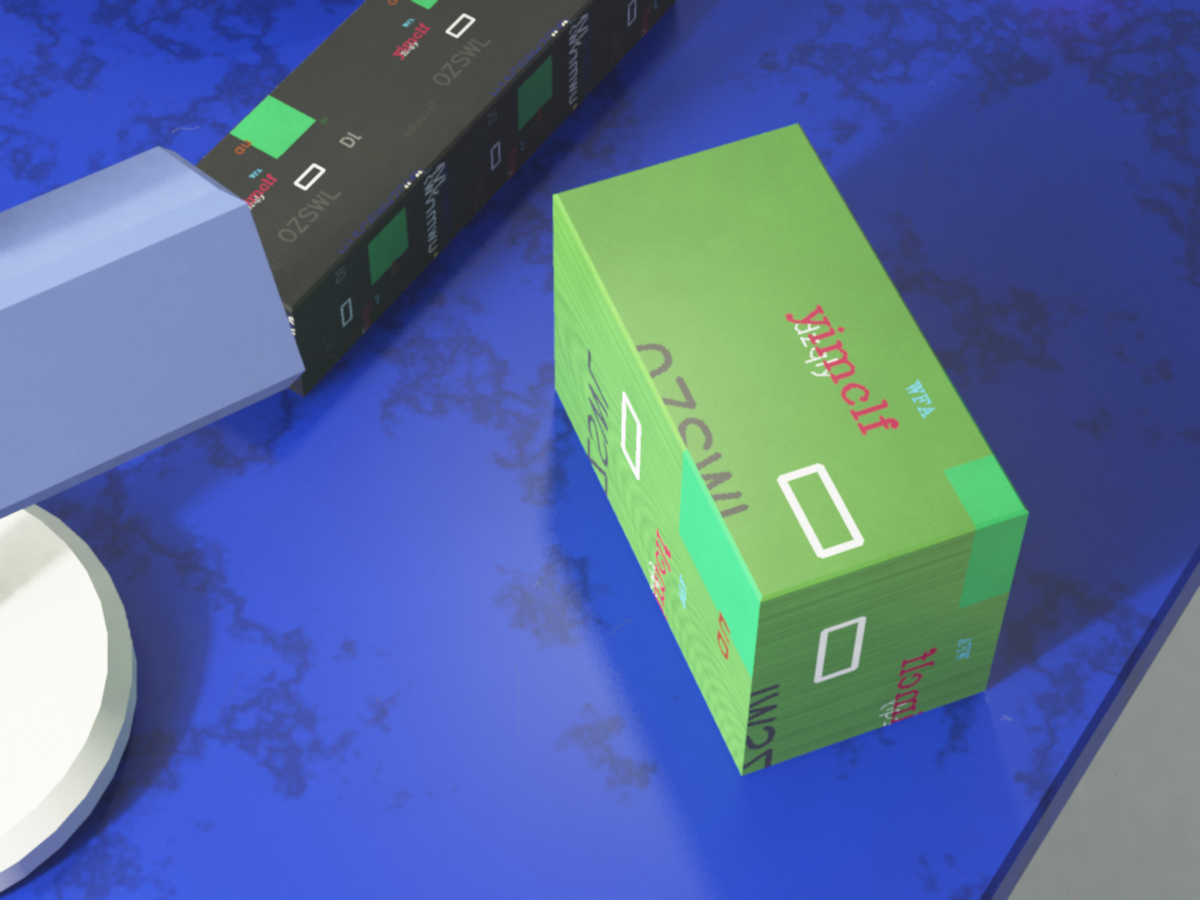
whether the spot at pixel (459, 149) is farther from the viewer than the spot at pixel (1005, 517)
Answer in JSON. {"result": true}
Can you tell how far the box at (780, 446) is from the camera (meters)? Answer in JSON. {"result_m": 0.580}
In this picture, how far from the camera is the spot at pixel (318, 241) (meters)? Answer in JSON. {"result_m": 0.665}
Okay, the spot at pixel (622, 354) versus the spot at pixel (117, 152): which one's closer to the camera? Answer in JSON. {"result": "spot at pixel (622, 354)"}
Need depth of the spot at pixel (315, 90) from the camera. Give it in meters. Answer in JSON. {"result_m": 0.695}
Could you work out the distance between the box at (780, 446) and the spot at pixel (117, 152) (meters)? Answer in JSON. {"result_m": 0.242}
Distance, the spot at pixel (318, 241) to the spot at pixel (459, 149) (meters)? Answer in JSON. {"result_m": 0.049}
